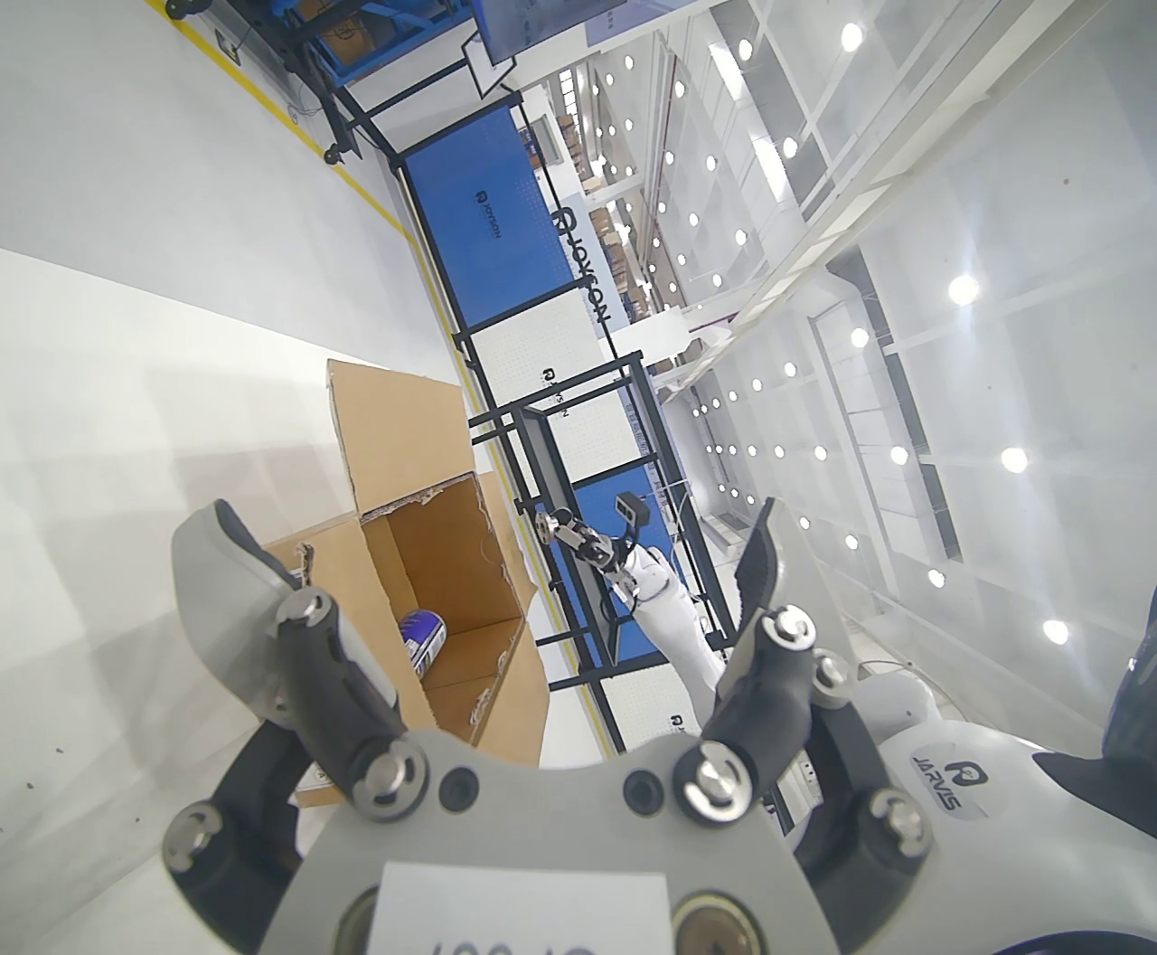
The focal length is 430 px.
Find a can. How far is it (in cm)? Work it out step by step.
Location: (422, 637)
Edge pixels: (417, 609), (434, 660)
Span in the image = sqrt((434 - 417)^2 + (660 - 609)^2) = 54 px
Real span: about 6.8 cm
Distance = focal length * real span / span in the image = 430 * 6.8 / 54 = 54.1 cm
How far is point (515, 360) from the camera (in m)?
3.278
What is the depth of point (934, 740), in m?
0.424
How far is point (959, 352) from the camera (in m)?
3.831
